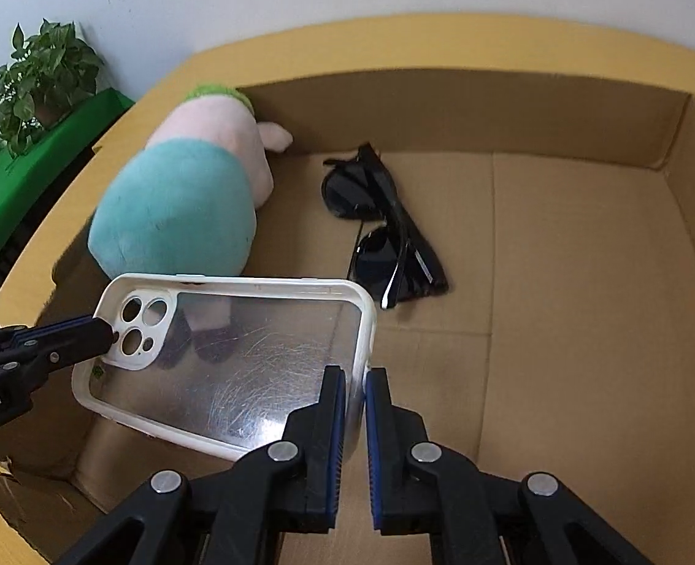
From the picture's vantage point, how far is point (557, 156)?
0.260 meters

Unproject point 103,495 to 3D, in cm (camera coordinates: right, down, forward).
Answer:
(-16.3, 14.2, 18.2)

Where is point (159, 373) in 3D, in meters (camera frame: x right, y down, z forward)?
(-0.082, 0.040, 0.147)

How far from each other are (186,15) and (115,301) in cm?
82.6

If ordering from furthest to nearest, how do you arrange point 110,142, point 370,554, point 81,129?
1. point 81,129
2. point 110,142
3. point 370,554

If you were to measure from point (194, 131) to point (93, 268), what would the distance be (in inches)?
4.72

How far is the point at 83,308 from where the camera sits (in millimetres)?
216

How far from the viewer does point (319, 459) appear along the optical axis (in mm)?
74

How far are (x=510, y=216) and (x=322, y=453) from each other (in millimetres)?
216

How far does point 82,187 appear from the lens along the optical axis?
1.461 ft

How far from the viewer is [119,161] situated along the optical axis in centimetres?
45.3

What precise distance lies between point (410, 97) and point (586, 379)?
22.4 centimetres

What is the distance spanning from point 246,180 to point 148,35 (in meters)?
0.843

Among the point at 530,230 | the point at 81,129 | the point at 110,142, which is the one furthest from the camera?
the point at 81,129

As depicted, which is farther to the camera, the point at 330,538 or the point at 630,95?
the point at 630,95

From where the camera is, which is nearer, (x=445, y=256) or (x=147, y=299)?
(x=147, y=299)

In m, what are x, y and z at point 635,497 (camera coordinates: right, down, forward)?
(0.143, 0.109, 0.123)

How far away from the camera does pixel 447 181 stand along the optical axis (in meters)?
0.270

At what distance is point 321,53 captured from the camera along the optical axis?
20.29 inches

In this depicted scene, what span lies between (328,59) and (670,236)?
19.38 inches

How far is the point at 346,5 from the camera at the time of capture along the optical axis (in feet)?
1.954

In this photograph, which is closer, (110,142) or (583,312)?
(583,312)

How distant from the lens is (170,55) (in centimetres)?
74.6
